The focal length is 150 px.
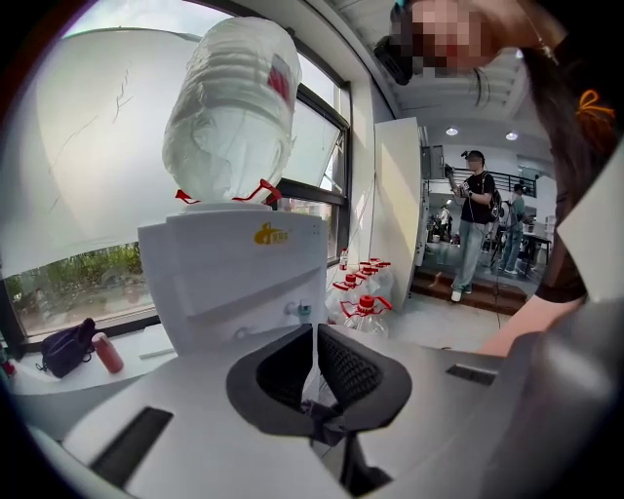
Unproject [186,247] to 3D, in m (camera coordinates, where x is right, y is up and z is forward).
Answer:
(-0.119, 0.004, 0.113)

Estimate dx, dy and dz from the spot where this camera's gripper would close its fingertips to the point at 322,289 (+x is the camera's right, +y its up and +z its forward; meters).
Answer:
(0.010, -0.037, 0.227)

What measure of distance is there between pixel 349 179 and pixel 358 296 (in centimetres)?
120.1

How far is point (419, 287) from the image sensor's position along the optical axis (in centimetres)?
165.6

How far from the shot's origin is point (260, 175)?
0.746 feet

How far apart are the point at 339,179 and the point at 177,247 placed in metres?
1.626

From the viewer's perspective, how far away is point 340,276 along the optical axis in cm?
117.0

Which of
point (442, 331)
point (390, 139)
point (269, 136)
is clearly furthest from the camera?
point (390, 139)

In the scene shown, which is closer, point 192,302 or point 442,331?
point 192,302

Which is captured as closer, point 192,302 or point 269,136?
point 192,302

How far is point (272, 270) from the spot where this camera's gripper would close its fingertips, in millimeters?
116

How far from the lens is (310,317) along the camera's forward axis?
305 millimetres

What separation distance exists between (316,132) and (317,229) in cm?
131.4

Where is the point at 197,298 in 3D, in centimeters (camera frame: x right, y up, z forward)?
(-12.0, -4.8, 12.4)

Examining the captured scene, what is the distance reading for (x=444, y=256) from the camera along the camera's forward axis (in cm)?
247.0

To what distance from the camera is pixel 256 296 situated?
0.722 ft

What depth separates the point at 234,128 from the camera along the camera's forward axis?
15.9cm

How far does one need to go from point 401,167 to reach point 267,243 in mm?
1450

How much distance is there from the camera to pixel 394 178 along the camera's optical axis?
45.98 inches

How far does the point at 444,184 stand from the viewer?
3457mm

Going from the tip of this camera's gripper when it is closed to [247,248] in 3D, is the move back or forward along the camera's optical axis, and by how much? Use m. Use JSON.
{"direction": "forward", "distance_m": 0.055}

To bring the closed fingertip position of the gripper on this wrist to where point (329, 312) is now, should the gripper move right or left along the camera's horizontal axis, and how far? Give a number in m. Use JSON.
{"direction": "right", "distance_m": 0.079}

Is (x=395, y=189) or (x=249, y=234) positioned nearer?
(x=249, y=234)

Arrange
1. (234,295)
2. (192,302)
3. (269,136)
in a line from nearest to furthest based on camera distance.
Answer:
1. (192,302)
2. (234,295)
3. (269,136)

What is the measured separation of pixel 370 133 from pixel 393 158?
382mm

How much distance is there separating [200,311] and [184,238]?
7.7 centimetres

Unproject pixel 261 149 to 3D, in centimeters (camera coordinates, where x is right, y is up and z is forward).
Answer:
(-8.5, 16.5, 20.3)
